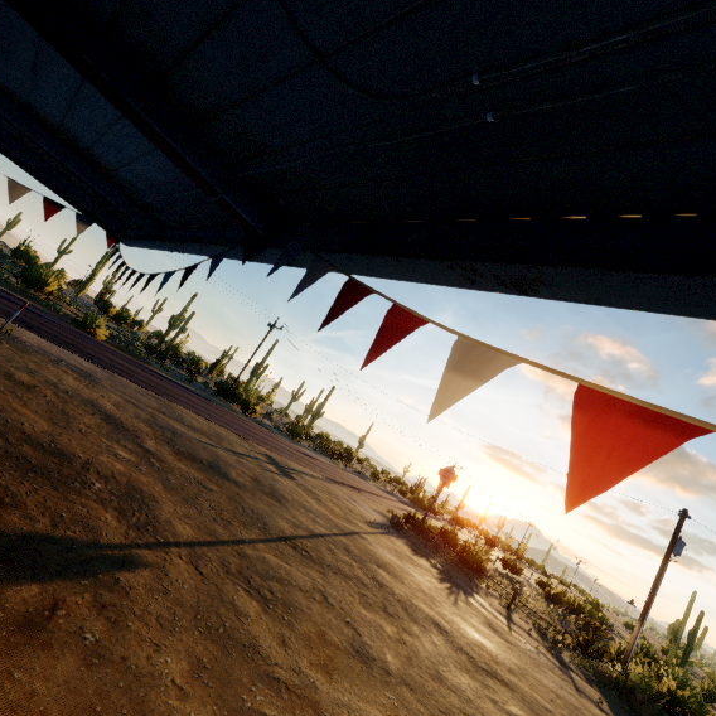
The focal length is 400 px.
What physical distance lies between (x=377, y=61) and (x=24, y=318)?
18.9 metres

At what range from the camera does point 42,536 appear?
199 inches

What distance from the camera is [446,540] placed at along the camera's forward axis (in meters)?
29.4

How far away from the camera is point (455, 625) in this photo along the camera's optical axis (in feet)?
38.6

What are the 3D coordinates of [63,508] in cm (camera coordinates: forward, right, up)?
(586, -436, -223)

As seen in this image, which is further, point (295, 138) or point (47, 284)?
point (47, 284)

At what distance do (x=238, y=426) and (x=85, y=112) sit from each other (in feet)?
68.0

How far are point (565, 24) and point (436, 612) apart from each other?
13681mm

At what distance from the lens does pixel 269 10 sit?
5.48 ft

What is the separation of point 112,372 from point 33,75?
46.0 ft

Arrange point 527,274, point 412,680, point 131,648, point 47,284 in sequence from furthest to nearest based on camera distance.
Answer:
point 47,284, point 412,680, point 131,648, point 527,274

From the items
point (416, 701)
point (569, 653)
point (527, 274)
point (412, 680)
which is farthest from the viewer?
point (569, 653)

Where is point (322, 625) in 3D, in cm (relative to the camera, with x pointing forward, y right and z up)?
(726, -66, -480)

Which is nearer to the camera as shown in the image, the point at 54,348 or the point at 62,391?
the point at 62,391

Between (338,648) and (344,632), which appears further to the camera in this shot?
(344,632)

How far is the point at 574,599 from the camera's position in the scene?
40875 millimetres

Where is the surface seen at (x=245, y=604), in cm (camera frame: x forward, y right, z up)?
(637, -180, -390)

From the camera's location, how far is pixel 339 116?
1995 millimetres

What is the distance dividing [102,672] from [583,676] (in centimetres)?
1943

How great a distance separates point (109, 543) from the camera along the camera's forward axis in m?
5.69

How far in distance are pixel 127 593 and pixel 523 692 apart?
33.1ft

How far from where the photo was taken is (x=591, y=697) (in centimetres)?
1395

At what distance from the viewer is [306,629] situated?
6815 mm
